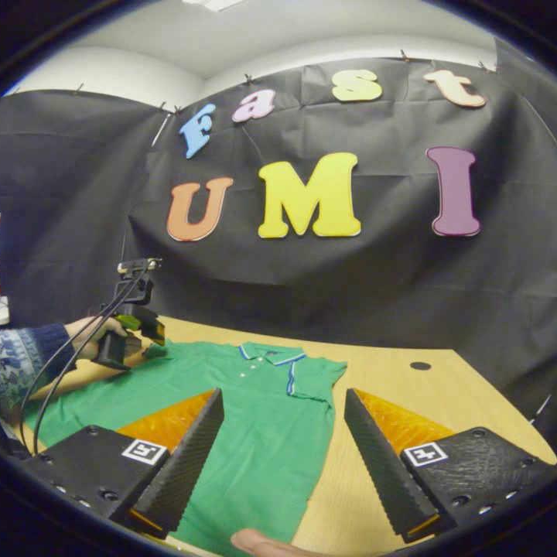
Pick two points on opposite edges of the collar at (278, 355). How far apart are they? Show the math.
Actual size ≈ 15.5 cm
Endpoints: (240, 351), (301, 358)
Size in the image = √((301 - 240)² + (358 - 351)²) = 61 px
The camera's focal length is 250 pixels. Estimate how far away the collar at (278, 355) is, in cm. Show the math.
Distance = focal length × actual size / size in the image = 250 × 15.5 / 61 = 63.5 cm
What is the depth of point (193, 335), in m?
0.729
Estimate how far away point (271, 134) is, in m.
0.807
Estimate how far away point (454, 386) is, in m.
0.390
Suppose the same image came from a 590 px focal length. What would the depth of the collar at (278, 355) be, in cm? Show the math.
Distance = focal length × actual size / size in the image = 590 × 15.5 / 61 = 149.9 cm
